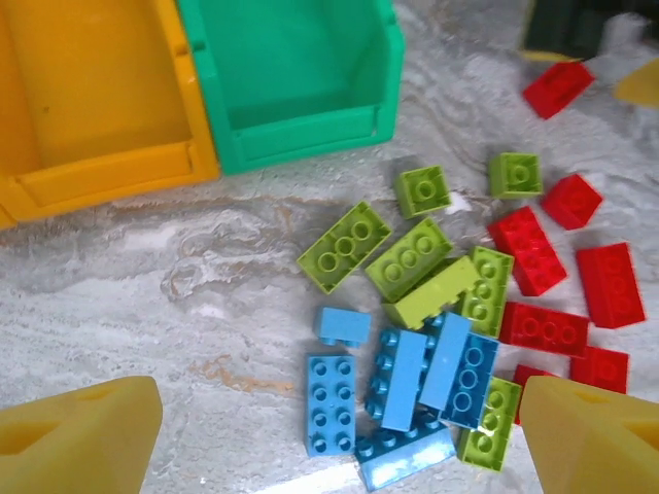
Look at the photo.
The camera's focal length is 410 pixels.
According to the wrist camera, the green bin @ 298,72 sits relative to the claw's center line at 6.0 cm up.
Relative to where the jaws point in the wrist view, the orange bin @ 93,103 is 4.3 cm up.
I need to move sideways to line up with the orange bin @ 93,103, and the move is 16.9 cm left.
